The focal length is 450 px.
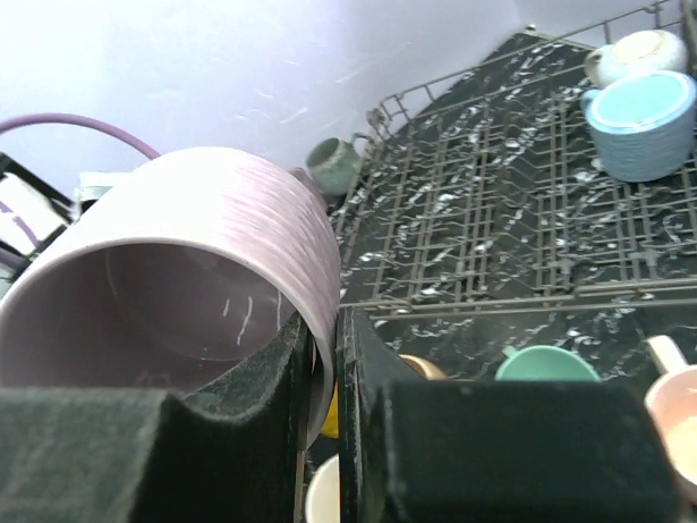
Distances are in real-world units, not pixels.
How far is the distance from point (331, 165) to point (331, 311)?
0.688 metres

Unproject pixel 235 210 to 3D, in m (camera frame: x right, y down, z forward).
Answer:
(-0.030, -0.014, 0.119)

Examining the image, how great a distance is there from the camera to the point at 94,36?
0.686m

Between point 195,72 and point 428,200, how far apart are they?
17.84 inches

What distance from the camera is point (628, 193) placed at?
52.6 cm

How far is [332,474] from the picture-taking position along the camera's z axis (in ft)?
1.379

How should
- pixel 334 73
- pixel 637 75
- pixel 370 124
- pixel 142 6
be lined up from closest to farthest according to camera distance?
1. pixel 637 75
2. pixel 142 6
3. pixel 334 73
4. pixel 370 124

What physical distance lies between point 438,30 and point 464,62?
3.59 inches

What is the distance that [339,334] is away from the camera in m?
0.122

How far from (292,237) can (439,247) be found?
533mm

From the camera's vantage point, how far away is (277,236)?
0.399ft

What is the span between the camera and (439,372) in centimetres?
50.4

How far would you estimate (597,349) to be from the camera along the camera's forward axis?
0.448 meters

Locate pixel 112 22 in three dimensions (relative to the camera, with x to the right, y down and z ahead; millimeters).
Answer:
(-363, -368, 684)

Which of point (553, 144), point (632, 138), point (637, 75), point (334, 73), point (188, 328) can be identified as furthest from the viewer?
point (334, 73)

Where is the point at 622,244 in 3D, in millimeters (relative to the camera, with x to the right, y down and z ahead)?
(309, -19, 494)

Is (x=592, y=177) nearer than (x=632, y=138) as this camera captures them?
No

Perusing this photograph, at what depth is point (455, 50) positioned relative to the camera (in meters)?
0.879

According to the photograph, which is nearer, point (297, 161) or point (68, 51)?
point (68, 51)

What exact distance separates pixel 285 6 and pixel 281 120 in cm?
19.4

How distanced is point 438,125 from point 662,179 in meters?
0.403

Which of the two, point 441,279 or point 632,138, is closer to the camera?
point 632,138

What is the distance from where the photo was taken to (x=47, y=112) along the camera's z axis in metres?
0.674
